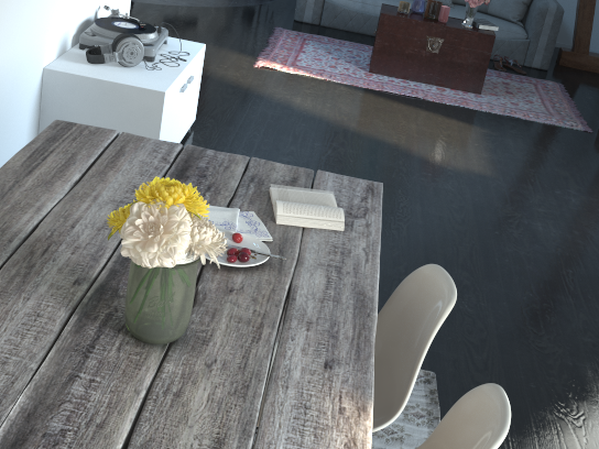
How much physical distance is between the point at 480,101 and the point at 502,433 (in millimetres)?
5811

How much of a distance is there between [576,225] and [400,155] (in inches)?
46.3

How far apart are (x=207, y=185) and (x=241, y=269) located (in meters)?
0.55

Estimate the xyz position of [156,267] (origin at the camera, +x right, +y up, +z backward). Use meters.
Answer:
(-0.29, -0.09, -2.02)

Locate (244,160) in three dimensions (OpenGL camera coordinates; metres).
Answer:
(-0.18, 0.22, -3.27)

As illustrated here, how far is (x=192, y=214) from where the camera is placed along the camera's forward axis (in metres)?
2.03

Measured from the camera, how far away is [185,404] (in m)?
1.95

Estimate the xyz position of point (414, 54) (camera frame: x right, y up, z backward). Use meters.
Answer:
(0.91, 1.35, -7.72)

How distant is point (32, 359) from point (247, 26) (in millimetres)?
6833

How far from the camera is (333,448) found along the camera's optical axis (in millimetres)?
1900

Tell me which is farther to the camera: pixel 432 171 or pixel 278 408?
pixel 432 171

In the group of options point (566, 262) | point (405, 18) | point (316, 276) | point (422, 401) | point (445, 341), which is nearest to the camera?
point (316, 276)

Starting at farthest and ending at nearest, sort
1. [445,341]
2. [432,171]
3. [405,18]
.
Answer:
[405,18] > [432,171] > [445,341]

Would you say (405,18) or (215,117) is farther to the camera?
(405,18)

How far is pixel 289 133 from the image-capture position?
607 centimetres

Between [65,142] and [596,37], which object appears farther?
[596,37]

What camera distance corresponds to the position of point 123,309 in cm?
224

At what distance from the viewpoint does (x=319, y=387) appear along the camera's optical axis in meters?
2.09

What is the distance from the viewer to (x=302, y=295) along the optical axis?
2459 millimetres

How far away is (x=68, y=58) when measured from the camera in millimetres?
4932

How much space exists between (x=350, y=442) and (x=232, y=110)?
455 cm

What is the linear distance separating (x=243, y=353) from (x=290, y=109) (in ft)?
14.8

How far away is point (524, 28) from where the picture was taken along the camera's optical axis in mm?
9220
